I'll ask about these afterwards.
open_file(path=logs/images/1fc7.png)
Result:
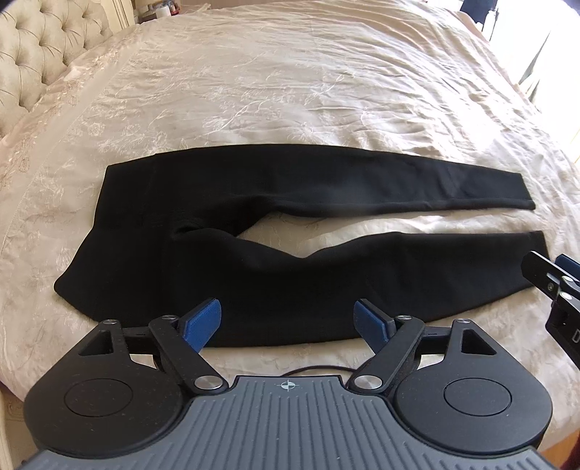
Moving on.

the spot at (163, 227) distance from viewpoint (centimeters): 36
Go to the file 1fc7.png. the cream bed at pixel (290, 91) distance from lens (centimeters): 53
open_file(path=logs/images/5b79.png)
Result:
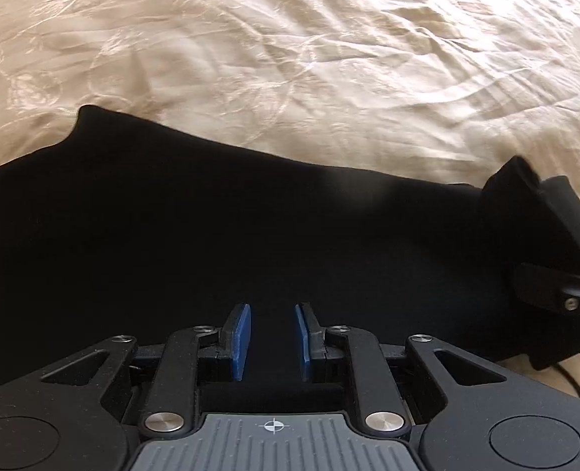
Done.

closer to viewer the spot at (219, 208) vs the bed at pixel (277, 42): spot at (219, 208)
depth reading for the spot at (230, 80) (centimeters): 27
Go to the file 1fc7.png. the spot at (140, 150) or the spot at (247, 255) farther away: spot at (140, 150)
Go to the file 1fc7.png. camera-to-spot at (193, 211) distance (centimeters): 36
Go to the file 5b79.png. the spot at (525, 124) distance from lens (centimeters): 29
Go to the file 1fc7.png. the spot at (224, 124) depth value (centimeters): 48
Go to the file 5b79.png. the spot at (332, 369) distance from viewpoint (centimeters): 9
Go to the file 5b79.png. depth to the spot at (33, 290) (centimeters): 17
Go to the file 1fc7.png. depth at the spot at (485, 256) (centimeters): 32
